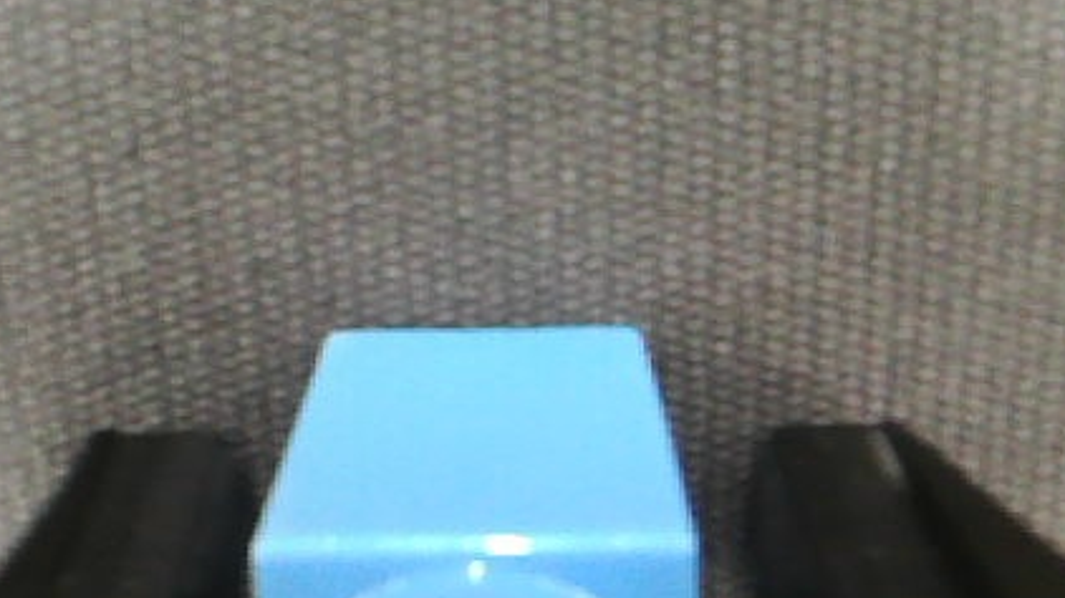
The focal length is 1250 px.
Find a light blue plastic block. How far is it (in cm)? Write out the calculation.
Location: (475, 548)
Edge pixels: (256, 577), (697, 577)
Span in pixels = 697 − 256 = 441 px
Physical span ≈ 3.0 cm
Depth = focal length × physical span ÷ span in pixels = 1250 × 3.0 ÷ 441 = 8.5 cm
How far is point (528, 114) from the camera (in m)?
0.117
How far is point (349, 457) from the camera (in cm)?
9.7
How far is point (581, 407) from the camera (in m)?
0.104
